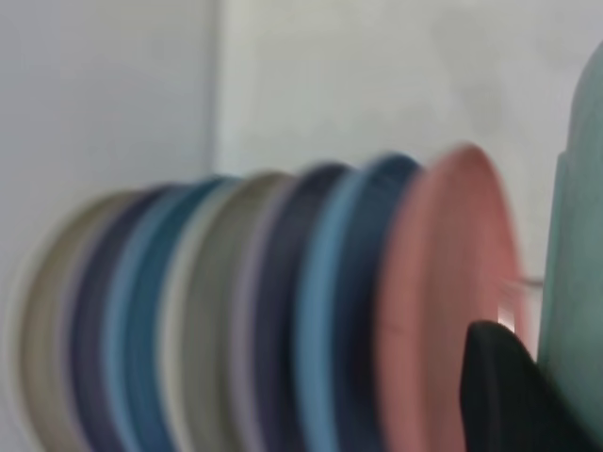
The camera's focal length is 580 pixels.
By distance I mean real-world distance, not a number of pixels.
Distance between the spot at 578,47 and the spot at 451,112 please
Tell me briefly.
I'd say 0.08 meters.
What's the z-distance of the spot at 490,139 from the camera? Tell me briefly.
That's 0.38 meters.
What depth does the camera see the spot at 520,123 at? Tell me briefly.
I'd estimate 0.37 meters.
